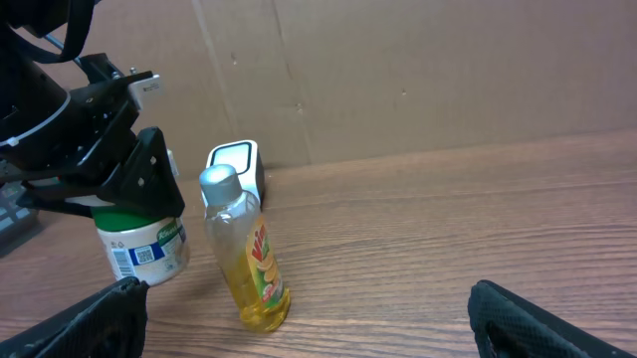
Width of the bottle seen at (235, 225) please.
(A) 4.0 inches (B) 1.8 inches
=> B
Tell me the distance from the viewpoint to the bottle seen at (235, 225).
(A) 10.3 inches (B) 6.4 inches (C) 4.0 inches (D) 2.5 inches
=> A
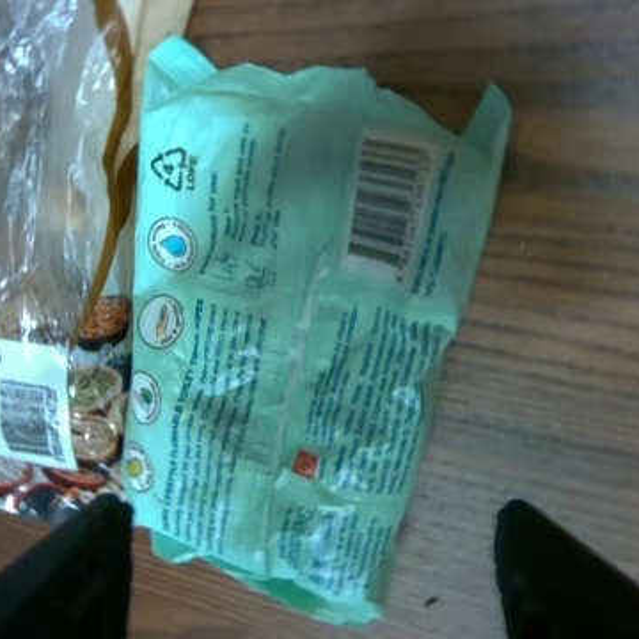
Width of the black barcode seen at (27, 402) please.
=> 0.6 inches
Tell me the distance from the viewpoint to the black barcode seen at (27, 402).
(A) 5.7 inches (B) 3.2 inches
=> A
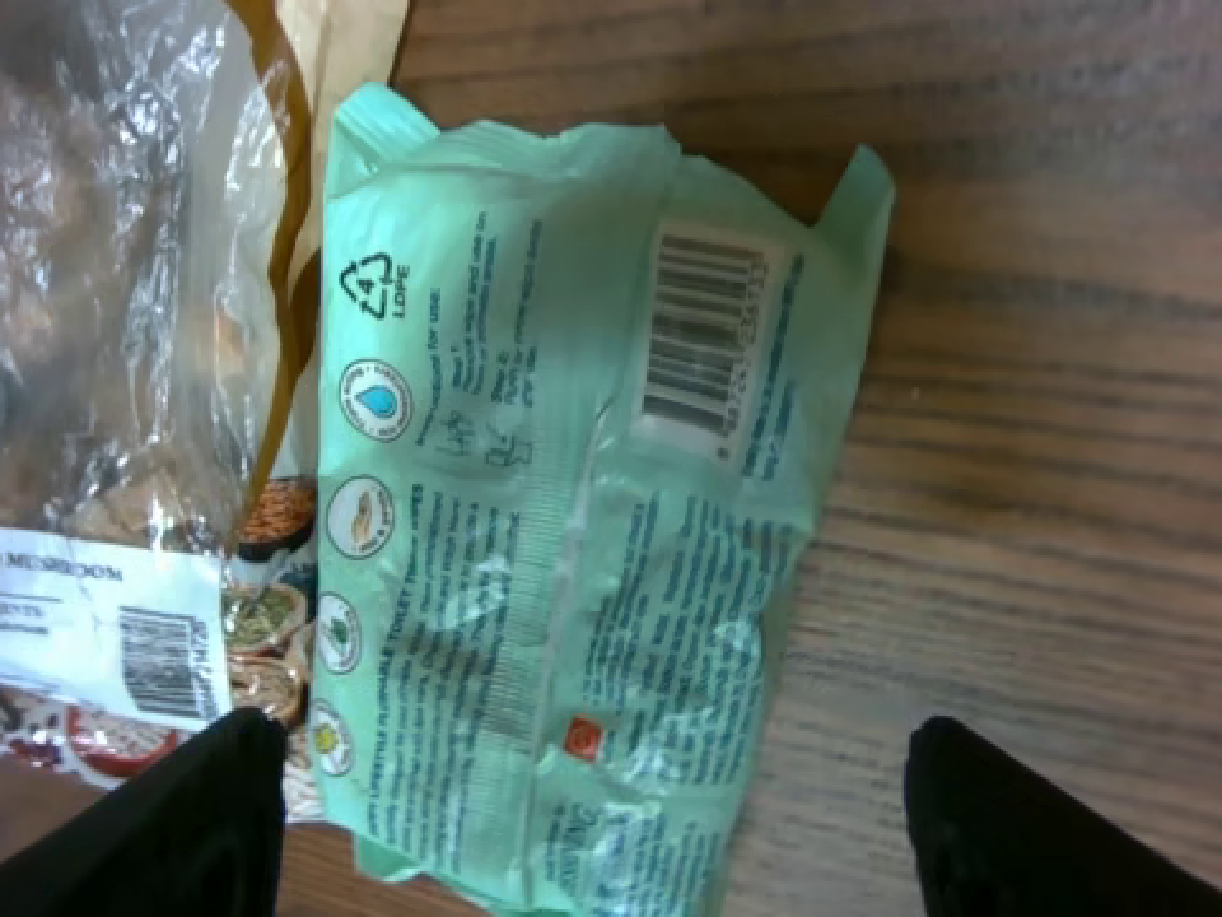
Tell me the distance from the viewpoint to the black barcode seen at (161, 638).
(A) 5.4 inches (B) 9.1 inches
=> A
